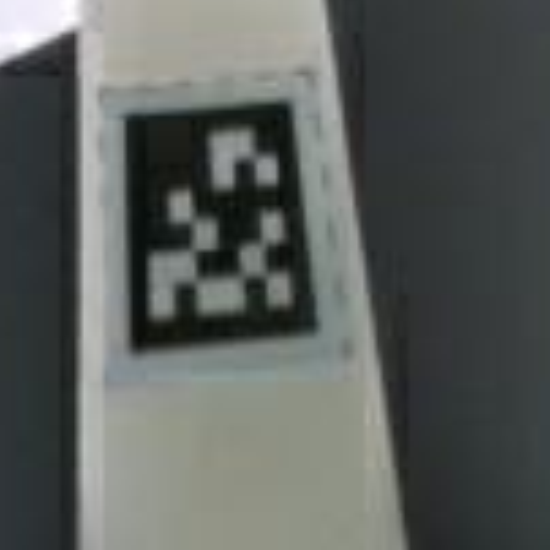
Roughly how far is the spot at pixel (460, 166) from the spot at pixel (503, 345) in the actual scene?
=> The distance separating the spot at pixel (460, 166) and the spot at pixel (503, 345) is roughly 5.1 centimeters.
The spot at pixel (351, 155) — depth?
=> The spot at pixel (351, 155) lies at roughly 27.3 centimeters from the camera.
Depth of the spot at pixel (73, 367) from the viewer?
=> The distance between the lens and the spot at pixel (73, 367) is 28.0 centimeters.
